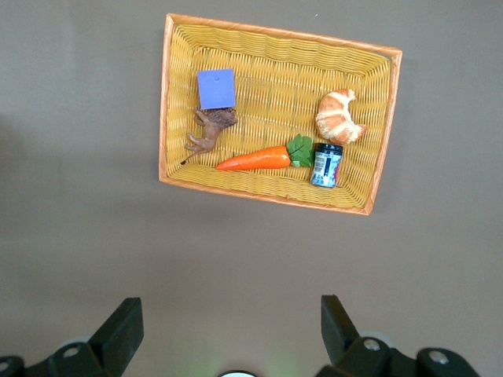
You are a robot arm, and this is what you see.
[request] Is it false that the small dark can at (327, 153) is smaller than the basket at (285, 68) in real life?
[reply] No.
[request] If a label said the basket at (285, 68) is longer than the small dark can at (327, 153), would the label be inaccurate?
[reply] No.
